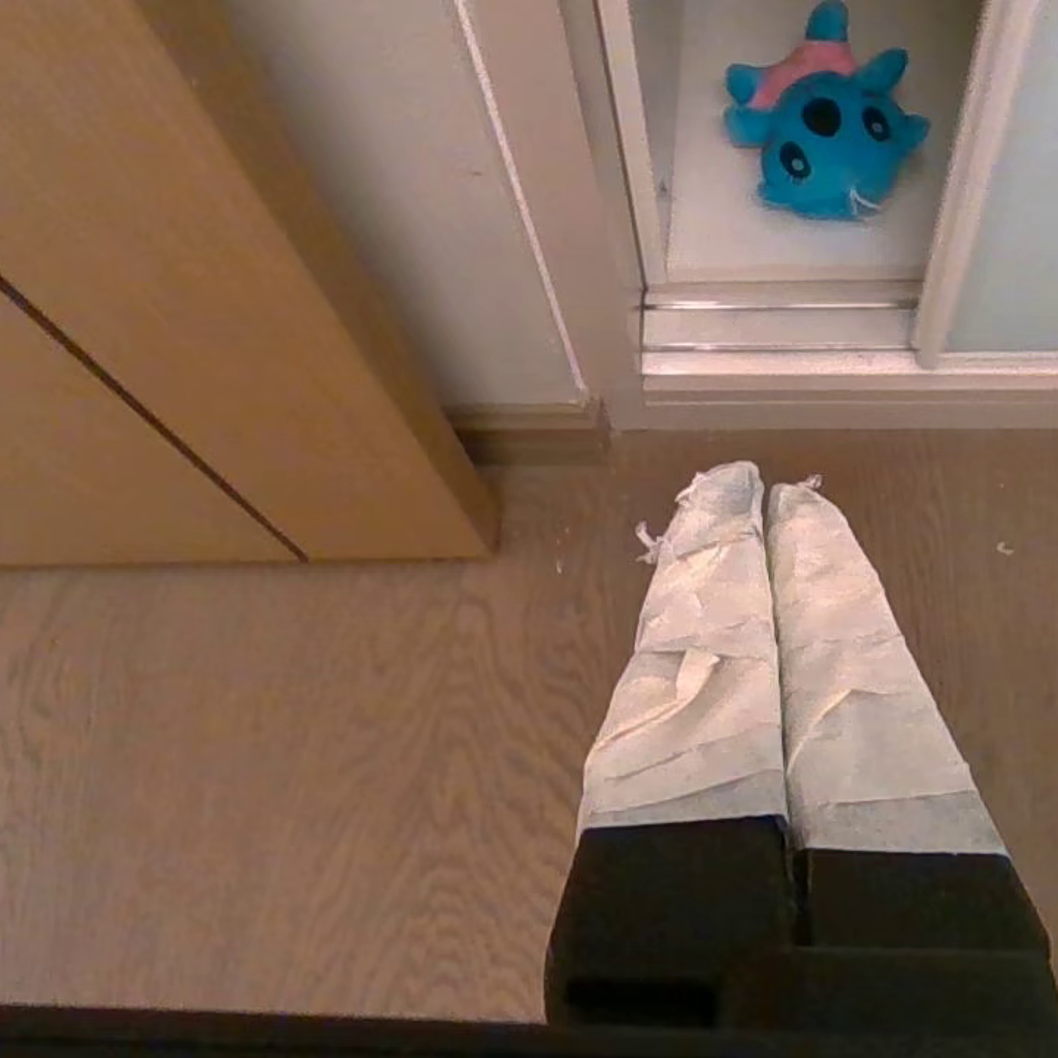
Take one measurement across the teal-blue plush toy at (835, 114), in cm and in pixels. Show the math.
Physical size ≈ 15.7 cm
Edges: (761, 169), (905, 65)
Apparent size = √((905 − 761)² + (169 − 65)²) = 178 px
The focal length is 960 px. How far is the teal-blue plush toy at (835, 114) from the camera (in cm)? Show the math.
Distance from the camera = focal length × physical size ÷ apparent size = 960 × 15.7 ÷ 178 = 84.7 cm
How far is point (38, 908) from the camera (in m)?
0.74
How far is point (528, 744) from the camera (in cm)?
76.0
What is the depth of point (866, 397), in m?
0.82
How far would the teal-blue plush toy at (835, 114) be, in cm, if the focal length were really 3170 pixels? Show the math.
Distance from the camera = focal length × physical size ÷ apparent size = 3170 × 15.7 ÷ 178 = 279.6 cm
